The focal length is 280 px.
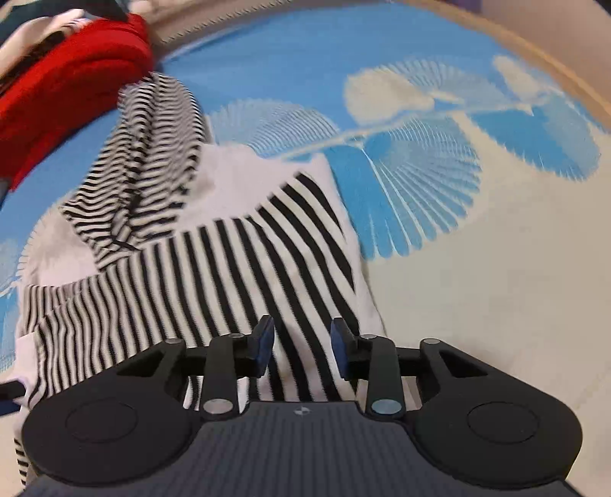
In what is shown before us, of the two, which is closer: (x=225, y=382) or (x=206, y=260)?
(x=225, y=382)

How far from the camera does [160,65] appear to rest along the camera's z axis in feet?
2.017

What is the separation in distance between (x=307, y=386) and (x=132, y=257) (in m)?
0.203

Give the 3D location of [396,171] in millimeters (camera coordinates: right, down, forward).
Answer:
(94, -86, 267)

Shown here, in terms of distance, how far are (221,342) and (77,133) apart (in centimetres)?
81.1

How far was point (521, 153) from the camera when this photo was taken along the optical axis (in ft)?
0.833

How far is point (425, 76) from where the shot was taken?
352 mm

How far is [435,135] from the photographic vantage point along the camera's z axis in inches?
11.18

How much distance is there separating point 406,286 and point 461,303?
47 mm

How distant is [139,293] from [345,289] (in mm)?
183

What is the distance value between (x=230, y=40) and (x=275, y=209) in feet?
2.167

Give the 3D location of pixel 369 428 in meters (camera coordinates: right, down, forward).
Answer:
(0.014, 0.035, 0.050)

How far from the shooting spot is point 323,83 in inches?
14.73

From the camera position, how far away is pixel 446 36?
1.426 feet

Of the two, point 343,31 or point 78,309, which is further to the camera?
point 343,31

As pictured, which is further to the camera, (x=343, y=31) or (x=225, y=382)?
(x=343, y=31)

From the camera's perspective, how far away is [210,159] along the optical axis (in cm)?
30.3

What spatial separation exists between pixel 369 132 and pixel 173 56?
0.719 metres

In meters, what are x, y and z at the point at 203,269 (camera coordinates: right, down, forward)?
(-0.086, 0.010, 0.237)

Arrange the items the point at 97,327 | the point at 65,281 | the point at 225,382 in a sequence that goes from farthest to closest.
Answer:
the point at 65,281 → the point at 97,327 → the point at 225,382

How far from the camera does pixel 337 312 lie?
20.7 cm

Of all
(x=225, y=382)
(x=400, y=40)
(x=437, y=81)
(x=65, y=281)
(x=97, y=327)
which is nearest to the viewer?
(x=225, y=382)

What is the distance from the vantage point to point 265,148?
0.319 metres
